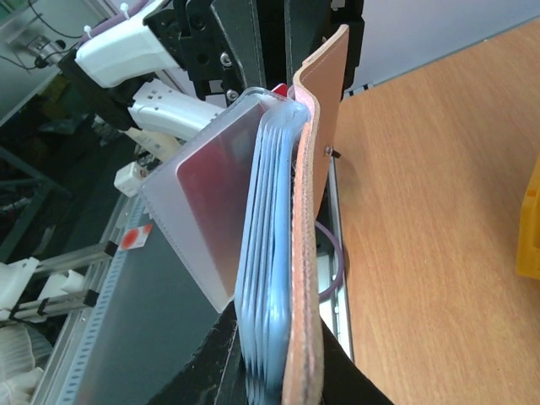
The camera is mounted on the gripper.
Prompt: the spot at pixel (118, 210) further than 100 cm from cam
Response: No.

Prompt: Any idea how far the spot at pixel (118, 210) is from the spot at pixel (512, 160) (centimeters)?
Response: 80.8 cm.

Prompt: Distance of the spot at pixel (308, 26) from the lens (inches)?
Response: 5.9 in.

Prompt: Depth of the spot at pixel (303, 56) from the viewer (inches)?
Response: 5.8 in.

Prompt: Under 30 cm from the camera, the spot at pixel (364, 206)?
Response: No.

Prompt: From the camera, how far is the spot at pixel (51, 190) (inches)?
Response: 133.4 in.

